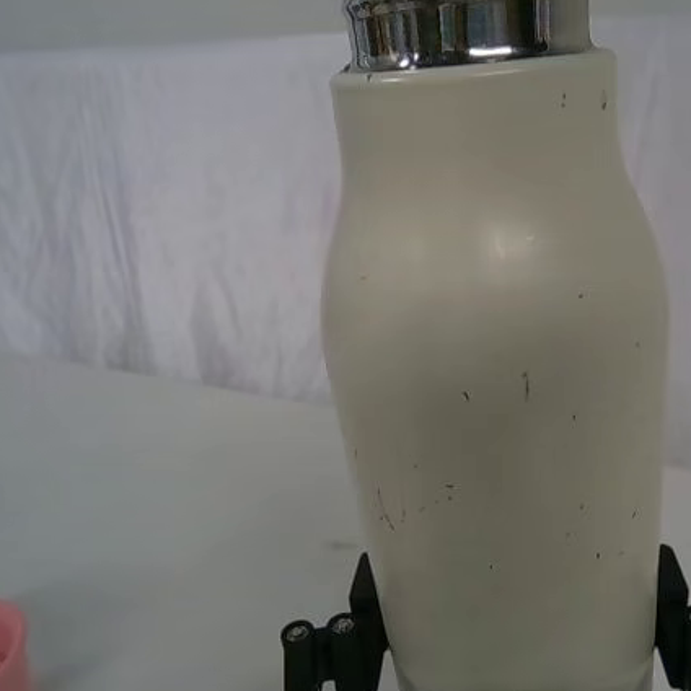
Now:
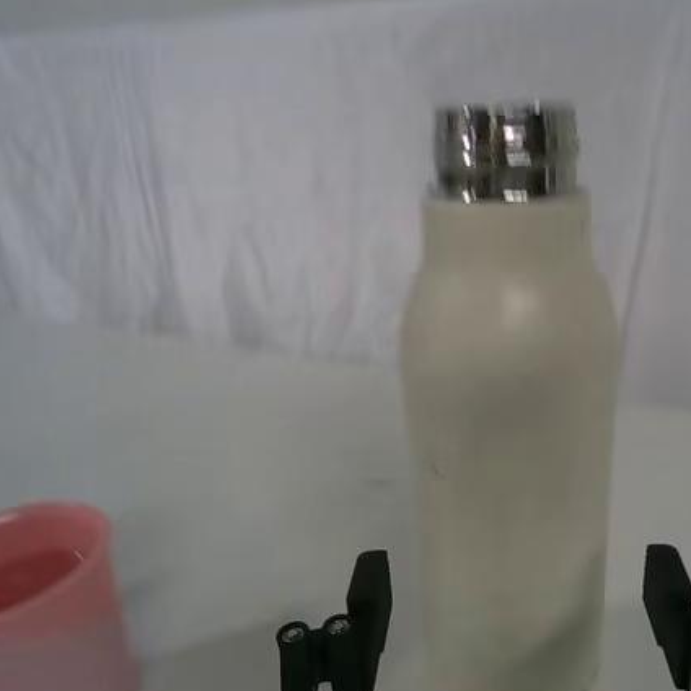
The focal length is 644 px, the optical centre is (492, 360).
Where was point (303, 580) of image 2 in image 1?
[254, 659]
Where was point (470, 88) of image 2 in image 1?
hidden
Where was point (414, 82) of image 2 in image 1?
hidden
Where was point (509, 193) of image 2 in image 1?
moved
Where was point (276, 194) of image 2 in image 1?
[246, 228]
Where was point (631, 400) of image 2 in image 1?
hidden
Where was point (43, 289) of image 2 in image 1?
[6, 318]
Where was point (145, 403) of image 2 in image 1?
[103, 448]
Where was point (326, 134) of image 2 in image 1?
[298, 168]
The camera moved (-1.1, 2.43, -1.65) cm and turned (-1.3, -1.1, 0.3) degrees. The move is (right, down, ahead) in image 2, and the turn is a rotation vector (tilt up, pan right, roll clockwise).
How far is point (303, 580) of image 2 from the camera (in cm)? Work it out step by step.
Match in image 1: (254, 659)
Lens distortion: small
Corrected for the turn = (254, 659) rotated by (1.3, 1.1, -0.3) degrees = (272, 641)
Shift in y = 641 − 580 = 61 px
Pixels from centre = 641 − 360 = 281 px
Depth = (focal length × move down − pixels from centre × move ahead) / shift = (644 × 2.43 − 281 × (-1.65)) / 61 = (1564.92 − (-463.65)) / 61 = 2028.57 / 61 = 33.3 cm
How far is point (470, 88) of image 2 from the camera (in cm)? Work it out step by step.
Match in image 1: hidden, so can't triangulate
Estimated depth ≈ 52.5 cm
